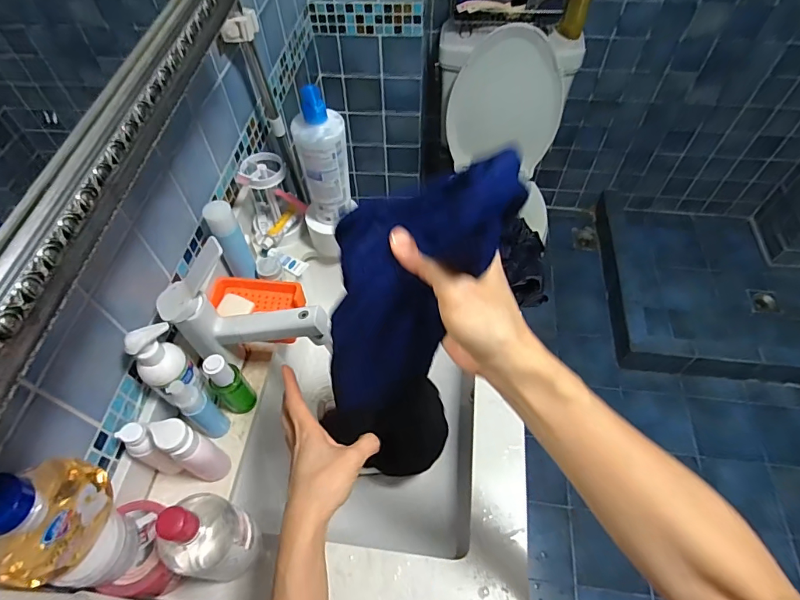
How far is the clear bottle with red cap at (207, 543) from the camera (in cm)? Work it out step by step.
Opposite edges: (155, 537), (259, 537)
Real span: about 10.3 cm
Apparent span = 259 - 155 = 104 px
Focal length: about 450 px
Depth = focal length * real span / apparent span = 450 * 10.3 / 104 = 44.6 cm
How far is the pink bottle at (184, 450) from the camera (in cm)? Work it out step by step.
Opposite edges: (157, 421), (223, 478)
Real span: about 10.0 cm
Apparent span = sqrt((223 - 157)^2 + (478 - 421)^2) = 87 px
Depth = focal length * real span / apparent span = 450 * 10.0 / 87 = 51.7 cm
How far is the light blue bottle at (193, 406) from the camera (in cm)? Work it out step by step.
Opposite edges: (172, 382), (224, 435)
Real span: about 9.1 cm
Apparent span = sqrt((224 - 172)^2 + (435 - 382)^2) = 74 px
Depth = focal length * real span / apparent span = 450 * 9.1 / 74 = 55.3 cm
